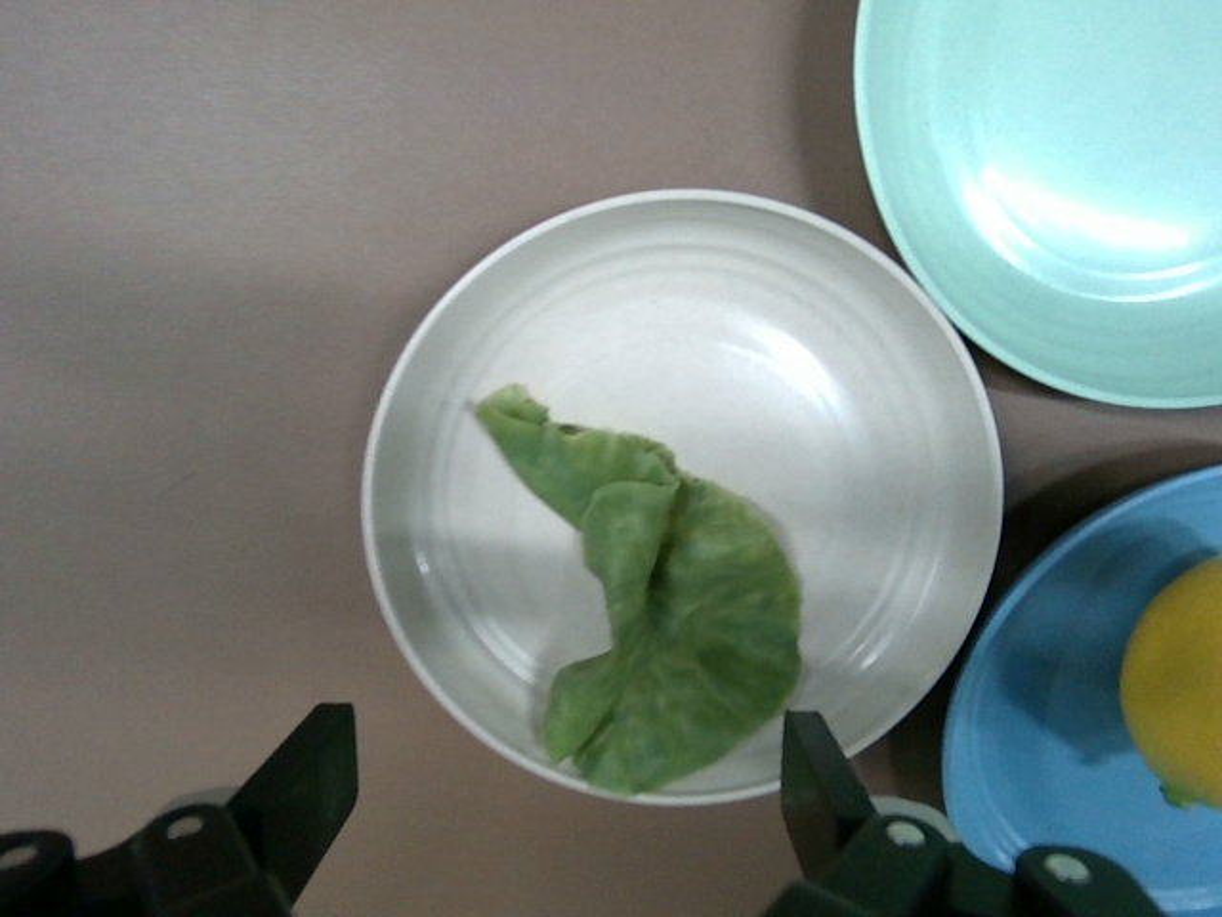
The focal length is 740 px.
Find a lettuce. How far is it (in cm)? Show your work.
Pixel: (697, 669)
Edge pixels: (625, 434), (692, 772)
Apparent size = sqrt((692 - 625)^2 + (772 - 434)^2) = 345 px
True size ≈ 12.0 cm
Distance = focal length * true size / apparent size = 740 * 12.0 / 345 = 25.7 cm
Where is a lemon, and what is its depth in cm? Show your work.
Pixel: (1173, 654)
Edge pixels: (1171, 583), (1171, 801)
Apparent size = 801 - 583 = 218 px
True size ≈ 7.0 cm
Distance = focal length * true size / apparent size = 740 * 7.0 / 218 = 23.8 cm
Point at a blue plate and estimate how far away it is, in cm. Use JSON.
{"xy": [1041, 763], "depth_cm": 26.5}
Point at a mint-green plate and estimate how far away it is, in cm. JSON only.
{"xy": [1041, 134], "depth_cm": 22.0}
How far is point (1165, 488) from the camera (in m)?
0.225
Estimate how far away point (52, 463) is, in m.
0.258
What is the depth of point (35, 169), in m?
0.237
